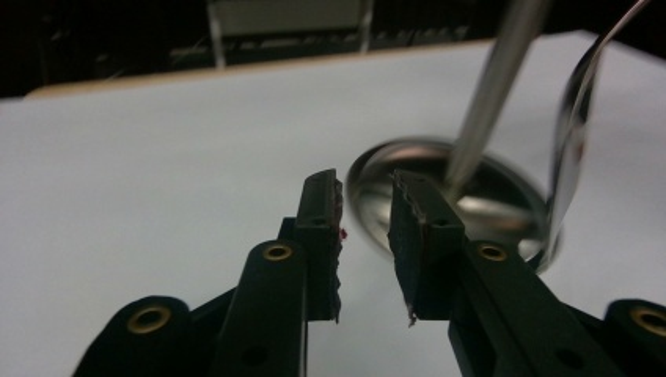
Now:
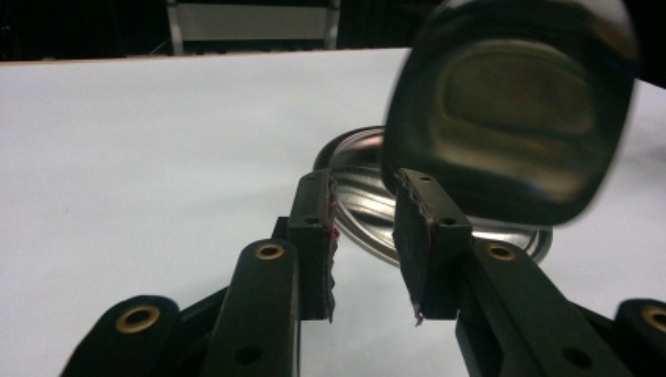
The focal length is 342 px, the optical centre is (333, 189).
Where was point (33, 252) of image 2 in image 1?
[133, 254]
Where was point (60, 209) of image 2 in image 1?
[147, 219]
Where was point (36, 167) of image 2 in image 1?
[125, 183]
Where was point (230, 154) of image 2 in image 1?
[275, 167]
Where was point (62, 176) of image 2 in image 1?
[145, 190]
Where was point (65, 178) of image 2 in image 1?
[147, 192]
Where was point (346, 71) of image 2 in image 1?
[378, 77]
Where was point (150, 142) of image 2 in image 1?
[209, 157]
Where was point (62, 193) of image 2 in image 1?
[147, 206]
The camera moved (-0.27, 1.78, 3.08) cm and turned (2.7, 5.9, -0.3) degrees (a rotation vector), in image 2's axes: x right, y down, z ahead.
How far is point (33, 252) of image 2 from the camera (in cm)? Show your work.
In image 1: (133, 254)
Lens distortion: small
With the camera's turn undone = (133, 254) rotated by (-2.7, -5.9, 0.3) degrees = (80, 275)
Parallax in x = 80 - 33 = 47 px
Pixels from centre = 80 - 333 = -253 px
Depth = (focal length * move right - pixels from centre * move ahead) / parallax = (342 * (-0.27) - (-253) * 3.08) / 47 = (-92.34 - (-779.24)) / 47 = 686.9 / 47 = 14.6 cm
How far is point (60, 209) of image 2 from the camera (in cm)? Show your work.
In image 1: (147, 219)
Lens distortion: small
With the camera's turn undone = (147, 219) rotated by (-2.7, -5.9, 0.3) degrees = (97, 237)
Parallax in x = 97 - 60 = 37 px
Pixels from centre = 97 - 333 = -236 px
Depth = (focal length * move right - pixels from centre * move ahead) / parallax = (342 * (-0.27) - (-236) * 3.08) / 37 = (-92.34 - (-726.88)) / 37 = 634.54 / 37 = 17.1 cm
